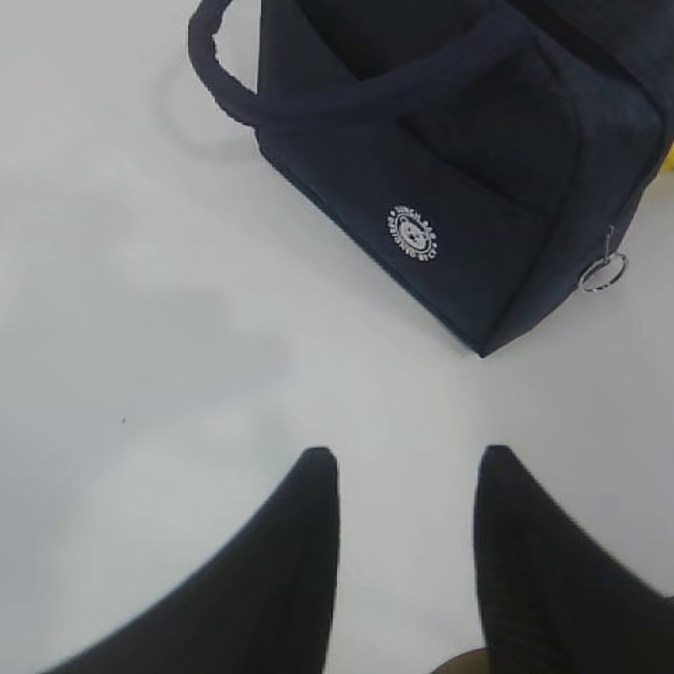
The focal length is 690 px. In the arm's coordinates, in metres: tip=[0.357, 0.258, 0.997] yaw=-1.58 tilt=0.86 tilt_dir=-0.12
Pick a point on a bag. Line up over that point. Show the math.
Bag: pixel (492, 169)
Spot straight below the gripper: (339, 624)
Gap right in the image ≈ 0.051 m
Gap up in the image ≈ 0.170 m
Image right, in the arm's axes = (cos(yaw), sin(yaw)) = (cos(-1.58), sin(-1.58)) = (-0.009, -1.000)
Image up, in the arm's axes = (-sin(yaw), cos(yaw)) = (1.000, -0.009)
Move = gap right × image right + gap up × image up = 0.051 × (-0.009, -1.000) + 0.170 × (1.000, -0.009) = (0.170, -0.053) m
Target = tip + move = (0.357, 0.258) + (0.170, -0.053) = (0.527, 0.205) m
Distance to move = √(0.170² + (-0.053)²) = 0.178 m
Lined up to begin with (within 0.02 m)? 0.178 ≥ 0.02, so no
